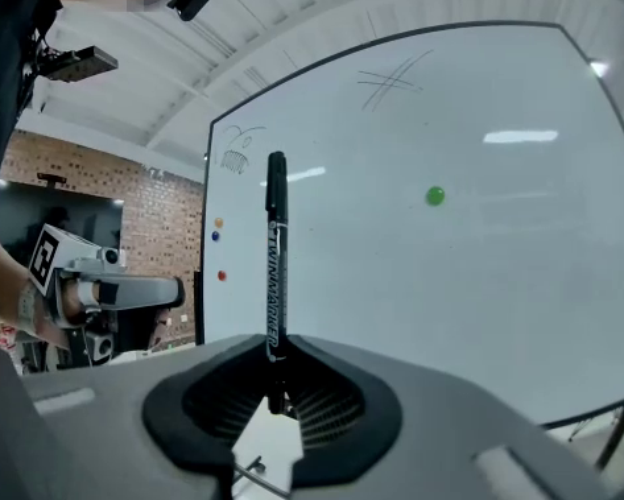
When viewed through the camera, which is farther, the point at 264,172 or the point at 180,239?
the point at 180,239

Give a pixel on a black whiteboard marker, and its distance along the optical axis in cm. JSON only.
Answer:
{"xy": [275, 257], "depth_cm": 10.5}

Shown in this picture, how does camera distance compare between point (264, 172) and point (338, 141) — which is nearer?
point (338, 141)

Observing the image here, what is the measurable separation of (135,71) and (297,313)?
237.1cm

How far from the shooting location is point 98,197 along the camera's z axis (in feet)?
3.344

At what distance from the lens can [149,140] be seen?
1.753 meters

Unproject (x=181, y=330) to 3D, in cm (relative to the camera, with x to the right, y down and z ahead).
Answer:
(-175.4, 115.4, 228.9)

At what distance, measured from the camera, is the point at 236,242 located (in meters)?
0.523

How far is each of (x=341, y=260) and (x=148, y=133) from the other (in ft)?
9.586

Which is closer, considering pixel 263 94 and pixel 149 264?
pixel 263 94

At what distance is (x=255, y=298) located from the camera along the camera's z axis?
486mm

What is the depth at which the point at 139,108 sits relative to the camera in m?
1.356

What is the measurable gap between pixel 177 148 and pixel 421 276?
3090 millimetres

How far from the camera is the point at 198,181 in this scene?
102.71 inches

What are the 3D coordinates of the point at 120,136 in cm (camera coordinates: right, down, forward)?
(-225.3, -136.9, 149.5)

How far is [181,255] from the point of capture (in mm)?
2366

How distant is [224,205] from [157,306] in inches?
17.70

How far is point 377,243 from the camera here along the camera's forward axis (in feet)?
1.215
